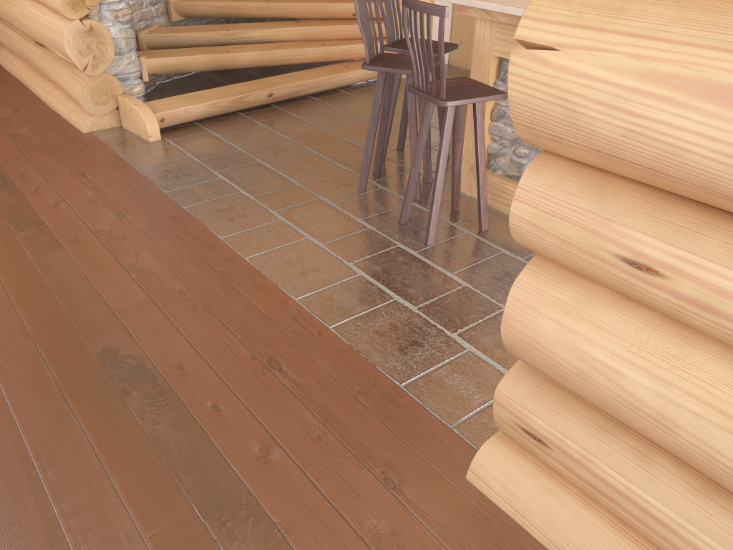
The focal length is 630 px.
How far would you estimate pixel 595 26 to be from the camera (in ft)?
4.77

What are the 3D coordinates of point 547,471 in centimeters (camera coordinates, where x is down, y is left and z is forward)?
(66, -61, 213)

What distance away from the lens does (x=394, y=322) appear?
3.08 m

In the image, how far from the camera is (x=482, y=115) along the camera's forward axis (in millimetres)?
3540

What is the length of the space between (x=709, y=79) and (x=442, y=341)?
1857mm

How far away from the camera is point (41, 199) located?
4198mm

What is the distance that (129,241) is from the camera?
3.73m

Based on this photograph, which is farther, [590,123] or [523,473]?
[523,473]

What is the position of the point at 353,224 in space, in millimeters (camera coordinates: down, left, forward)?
(-315, 78, 3962)

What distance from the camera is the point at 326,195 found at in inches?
170

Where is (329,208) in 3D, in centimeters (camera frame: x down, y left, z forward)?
(-43, 24, 415)

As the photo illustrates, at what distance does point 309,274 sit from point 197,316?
0.65 meters

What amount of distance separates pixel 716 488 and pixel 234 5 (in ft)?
20.5

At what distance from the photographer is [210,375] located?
273 centimetres

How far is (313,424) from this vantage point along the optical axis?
98.3 inches

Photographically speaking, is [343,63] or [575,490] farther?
[343,63]

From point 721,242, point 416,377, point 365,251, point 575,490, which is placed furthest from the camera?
point 365,251

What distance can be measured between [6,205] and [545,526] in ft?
12.4

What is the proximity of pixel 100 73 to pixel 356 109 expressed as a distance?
2.22 m

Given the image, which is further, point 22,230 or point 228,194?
point 228,194

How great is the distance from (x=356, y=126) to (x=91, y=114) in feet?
7.24

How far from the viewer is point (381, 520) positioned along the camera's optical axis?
2125 millimetres

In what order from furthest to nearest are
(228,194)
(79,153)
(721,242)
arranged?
(79,153) → (228,194) → (721,242)
